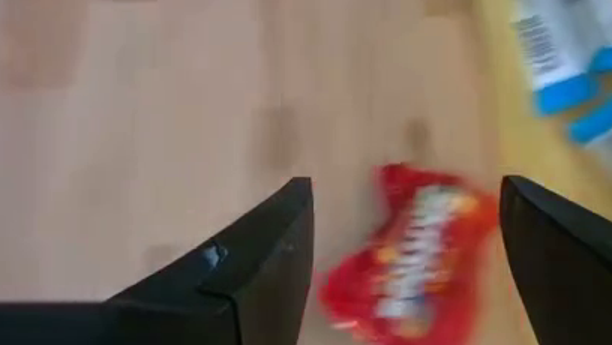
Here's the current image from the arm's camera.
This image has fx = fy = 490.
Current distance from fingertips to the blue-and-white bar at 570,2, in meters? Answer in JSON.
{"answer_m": 0.180}
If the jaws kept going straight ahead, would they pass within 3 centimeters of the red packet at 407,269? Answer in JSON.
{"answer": false}
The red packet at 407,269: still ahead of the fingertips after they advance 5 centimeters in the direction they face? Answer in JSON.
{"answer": true}
